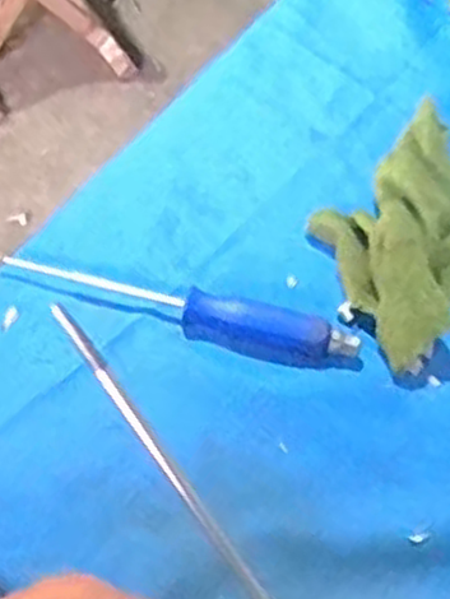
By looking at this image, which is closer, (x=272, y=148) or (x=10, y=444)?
(x=10, y=444)

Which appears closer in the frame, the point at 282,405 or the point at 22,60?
the point at 282,405

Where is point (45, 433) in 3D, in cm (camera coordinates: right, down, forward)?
(-8.8, 6.6, 43.5)

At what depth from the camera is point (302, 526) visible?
417 millimetres

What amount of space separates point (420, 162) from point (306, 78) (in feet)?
0.343

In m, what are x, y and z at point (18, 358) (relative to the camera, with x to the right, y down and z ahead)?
(-0.105, 0.030, 0.455)

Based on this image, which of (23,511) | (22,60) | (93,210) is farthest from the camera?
(22,60)

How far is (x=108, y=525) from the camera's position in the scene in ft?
1.354

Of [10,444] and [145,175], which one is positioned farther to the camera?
[145,175]

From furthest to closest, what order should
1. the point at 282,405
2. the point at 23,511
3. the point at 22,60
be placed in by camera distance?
the point at 22,60
the point at 282,405
the point at 23,511

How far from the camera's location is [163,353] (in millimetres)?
466

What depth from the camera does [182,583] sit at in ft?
1.311

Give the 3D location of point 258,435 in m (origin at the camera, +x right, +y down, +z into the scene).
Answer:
(0.016, 0.067, 0.447)

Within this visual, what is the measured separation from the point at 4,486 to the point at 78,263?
13.5cm

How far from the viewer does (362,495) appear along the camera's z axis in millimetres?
430

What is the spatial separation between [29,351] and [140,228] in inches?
3.92

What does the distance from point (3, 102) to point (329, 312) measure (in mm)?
1097

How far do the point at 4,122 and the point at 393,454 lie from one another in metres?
1.115

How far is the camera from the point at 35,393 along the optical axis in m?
0.446

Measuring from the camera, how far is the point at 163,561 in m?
0.405

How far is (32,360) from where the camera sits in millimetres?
455

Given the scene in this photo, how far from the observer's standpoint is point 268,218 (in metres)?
0.530

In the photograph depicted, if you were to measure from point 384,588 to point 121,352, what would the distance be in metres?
0.172
